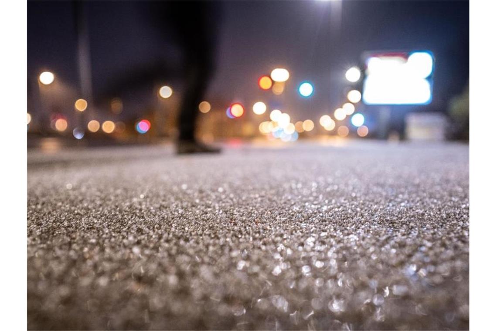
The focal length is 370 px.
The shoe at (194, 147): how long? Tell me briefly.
around 26 cm
